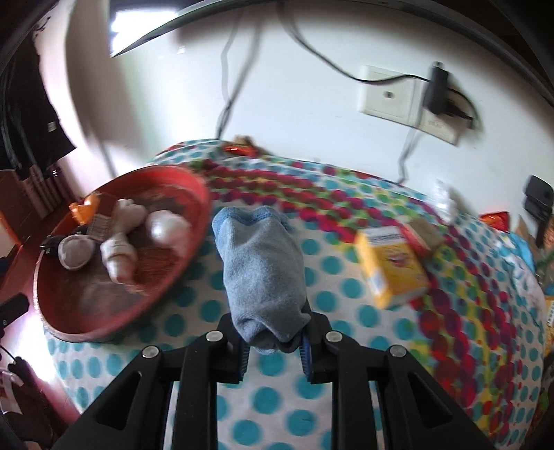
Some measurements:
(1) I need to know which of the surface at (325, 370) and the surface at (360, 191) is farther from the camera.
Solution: The surface at (360, 191).
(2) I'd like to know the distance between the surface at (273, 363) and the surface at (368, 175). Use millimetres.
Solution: Roughly 339 mm.
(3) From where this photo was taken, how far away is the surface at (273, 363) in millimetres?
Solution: Roughly 159 mm.
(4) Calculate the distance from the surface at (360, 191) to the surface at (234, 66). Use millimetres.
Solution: Roughly 308 mm.
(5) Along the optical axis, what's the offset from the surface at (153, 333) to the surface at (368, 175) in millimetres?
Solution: Roughly 174 mm.
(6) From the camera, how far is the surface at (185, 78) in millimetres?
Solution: Roughly 310 mm.
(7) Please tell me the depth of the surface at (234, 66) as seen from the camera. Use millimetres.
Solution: Roughly 276 mm.
